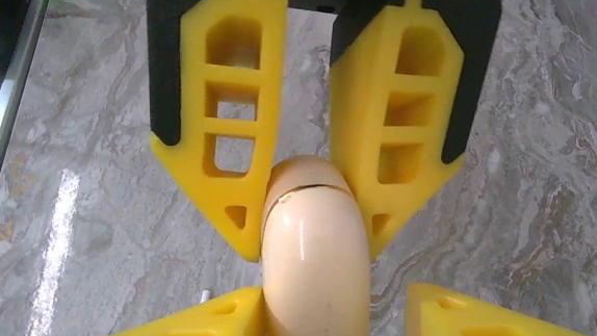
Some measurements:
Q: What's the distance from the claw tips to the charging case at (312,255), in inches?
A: About 1.0 inches.
